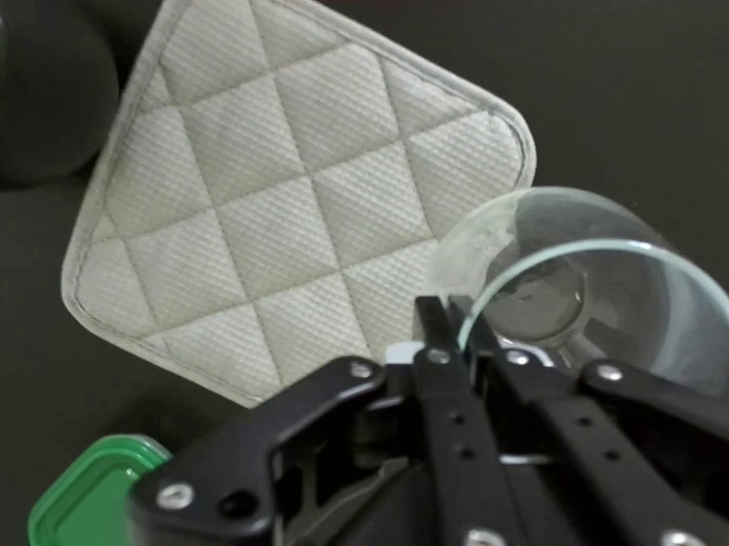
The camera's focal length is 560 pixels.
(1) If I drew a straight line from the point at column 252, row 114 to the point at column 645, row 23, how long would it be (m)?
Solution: Straight line: 0.203 m.
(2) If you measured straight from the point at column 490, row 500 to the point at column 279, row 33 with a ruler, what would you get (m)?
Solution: Close to 0.261 m.
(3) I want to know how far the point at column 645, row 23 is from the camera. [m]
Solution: Its depth is about 0.286 m.
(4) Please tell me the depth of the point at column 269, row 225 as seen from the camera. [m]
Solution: Close to 0.293 m.
